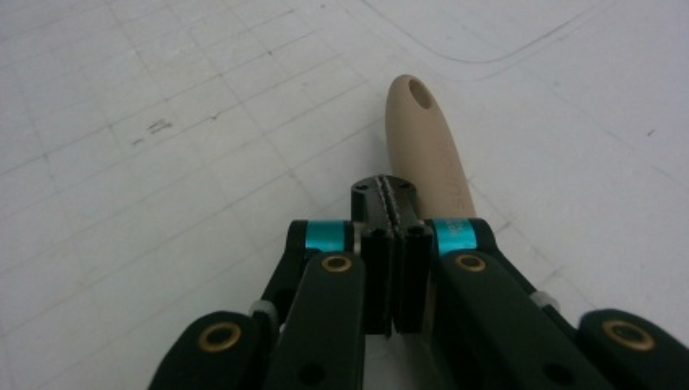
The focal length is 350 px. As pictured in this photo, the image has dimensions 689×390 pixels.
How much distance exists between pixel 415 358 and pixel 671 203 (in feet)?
0.33

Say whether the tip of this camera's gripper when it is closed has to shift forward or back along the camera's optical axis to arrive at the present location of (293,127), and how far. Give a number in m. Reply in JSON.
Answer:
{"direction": "forward", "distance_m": 0.020}

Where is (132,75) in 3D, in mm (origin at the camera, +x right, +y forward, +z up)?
(-88, 147, 50)

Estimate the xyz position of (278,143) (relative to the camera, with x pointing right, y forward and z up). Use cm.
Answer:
(-2.4, 12.8, 1.8)

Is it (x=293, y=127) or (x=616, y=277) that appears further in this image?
(x=293, y=127)

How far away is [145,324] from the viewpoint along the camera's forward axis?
0.10 meters

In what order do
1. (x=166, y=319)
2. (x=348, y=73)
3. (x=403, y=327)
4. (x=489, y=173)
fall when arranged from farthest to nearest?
1. (x=348, y=73)
2. (x=489, y=173)
3. (x=166, y=319)
4. (x=403, y=327)

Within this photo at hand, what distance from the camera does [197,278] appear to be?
0.342 feet

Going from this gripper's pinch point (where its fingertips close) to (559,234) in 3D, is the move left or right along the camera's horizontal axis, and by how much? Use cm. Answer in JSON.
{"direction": "right", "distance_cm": 5.9}

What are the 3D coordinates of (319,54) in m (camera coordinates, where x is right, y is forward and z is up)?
(-0.011, 0.151, 0.060)

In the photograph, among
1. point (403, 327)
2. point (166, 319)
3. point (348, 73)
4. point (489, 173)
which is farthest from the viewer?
point (348, 73)

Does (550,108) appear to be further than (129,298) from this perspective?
Yes

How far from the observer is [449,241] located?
76mm

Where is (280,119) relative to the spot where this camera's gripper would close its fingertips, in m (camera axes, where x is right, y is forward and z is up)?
(-0.033, 0.021, 0.035)

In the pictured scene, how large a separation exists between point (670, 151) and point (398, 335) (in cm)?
11.9

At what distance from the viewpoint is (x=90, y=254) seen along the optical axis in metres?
0.11

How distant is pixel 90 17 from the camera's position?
166 millimetres

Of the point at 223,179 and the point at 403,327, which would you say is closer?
the point at 403,327

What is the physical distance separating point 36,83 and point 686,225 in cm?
24.4

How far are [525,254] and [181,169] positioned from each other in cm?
11.7

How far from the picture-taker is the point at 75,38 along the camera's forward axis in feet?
0.52

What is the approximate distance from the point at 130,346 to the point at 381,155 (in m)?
0.10

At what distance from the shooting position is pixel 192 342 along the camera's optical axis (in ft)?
0.18

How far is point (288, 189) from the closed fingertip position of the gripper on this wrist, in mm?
30

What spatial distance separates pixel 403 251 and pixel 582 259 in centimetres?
6.8

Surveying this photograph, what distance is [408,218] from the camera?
0.259 feet

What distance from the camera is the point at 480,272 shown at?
0.213ft
